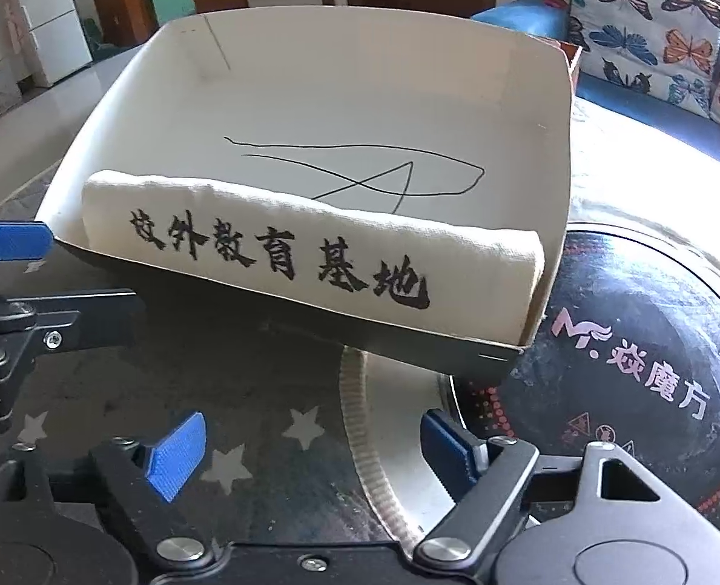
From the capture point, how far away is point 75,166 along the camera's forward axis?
236 millimetres

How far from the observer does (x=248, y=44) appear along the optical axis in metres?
0.302

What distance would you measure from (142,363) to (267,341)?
0.244 ft

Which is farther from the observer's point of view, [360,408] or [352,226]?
[360,408]

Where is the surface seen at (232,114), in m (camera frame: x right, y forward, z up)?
(-0.092, 0.310, 0.134)

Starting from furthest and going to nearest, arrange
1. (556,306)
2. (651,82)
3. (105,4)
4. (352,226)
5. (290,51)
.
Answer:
(105,4)
(651,82)
(290,51)
(556,306)
(352,226)

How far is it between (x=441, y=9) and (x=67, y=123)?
7.497 ft

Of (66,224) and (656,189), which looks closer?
(66,224)

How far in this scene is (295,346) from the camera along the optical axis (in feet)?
0.799

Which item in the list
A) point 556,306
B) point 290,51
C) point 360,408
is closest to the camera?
point 360,408

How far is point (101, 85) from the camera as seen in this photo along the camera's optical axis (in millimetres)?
2636

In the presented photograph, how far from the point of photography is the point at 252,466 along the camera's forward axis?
19.8 cm

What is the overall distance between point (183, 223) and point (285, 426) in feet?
0.356

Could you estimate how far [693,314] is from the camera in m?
0.246

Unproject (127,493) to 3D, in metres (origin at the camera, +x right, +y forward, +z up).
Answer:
(-0.036, 0.059, -0.031)

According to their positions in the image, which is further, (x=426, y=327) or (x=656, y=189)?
(x=656, y=189)

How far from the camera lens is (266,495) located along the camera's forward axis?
0.618 feet

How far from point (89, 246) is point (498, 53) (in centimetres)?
28.3

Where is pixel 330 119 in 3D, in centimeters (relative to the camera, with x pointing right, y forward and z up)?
(-1.8, 30.1, 12.1)

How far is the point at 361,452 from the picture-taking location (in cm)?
20.3

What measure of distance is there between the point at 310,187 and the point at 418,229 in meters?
0.131

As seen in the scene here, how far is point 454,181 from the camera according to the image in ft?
0.881

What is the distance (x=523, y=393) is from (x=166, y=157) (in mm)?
273
